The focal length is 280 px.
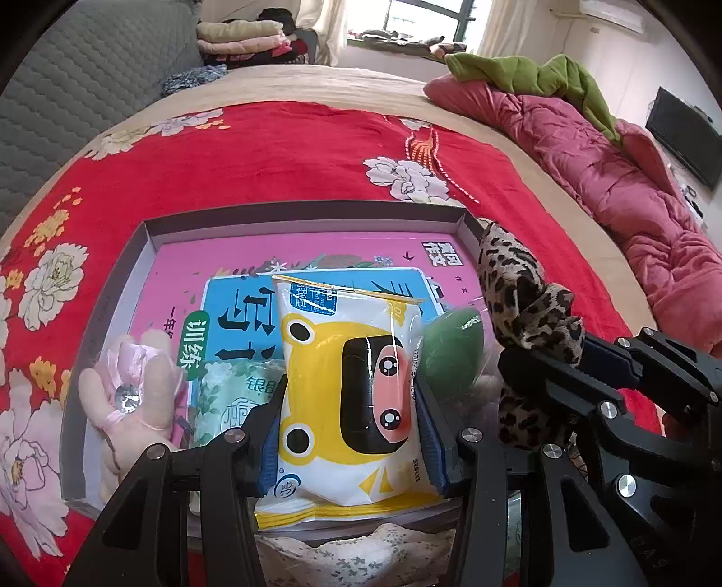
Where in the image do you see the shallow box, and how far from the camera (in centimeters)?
(298, 216), 22.1 centimeters

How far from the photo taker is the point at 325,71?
3.027ft

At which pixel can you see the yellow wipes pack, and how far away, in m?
(348, 398), 0.105 m

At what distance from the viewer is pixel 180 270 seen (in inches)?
7.44

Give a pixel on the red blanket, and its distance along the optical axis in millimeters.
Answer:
(280, 154), 301 millimeters

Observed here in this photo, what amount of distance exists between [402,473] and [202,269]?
0.636 ft

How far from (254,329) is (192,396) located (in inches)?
2.27

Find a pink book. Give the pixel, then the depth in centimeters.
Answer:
[289, 253], 21.3 centimeters

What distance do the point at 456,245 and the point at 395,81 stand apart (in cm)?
121.3

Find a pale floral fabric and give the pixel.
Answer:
(361,556)

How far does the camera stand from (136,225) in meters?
0.204

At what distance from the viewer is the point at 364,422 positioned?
10.2 cm

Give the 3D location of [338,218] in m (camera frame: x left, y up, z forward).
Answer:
(0.015, 0.078, 0.229)

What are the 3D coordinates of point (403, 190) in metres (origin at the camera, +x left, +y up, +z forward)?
(-0.053, 0.134, 0.290)

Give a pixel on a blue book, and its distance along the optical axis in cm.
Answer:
(239,316), 17.2 cm

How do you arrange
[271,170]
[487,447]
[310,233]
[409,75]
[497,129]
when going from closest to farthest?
[487,447] < [310,233] < [271,170] < [497,129] < [409,75]

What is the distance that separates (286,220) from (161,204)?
153 millimetres

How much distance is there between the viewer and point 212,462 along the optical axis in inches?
2.44

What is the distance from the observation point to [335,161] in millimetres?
305

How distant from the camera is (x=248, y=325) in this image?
0.169 meters

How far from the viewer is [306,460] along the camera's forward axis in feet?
0.280

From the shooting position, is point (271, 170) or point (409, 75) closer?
point (271, 170)

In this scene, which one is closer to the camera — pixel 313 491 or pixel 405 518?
pixel 313 491
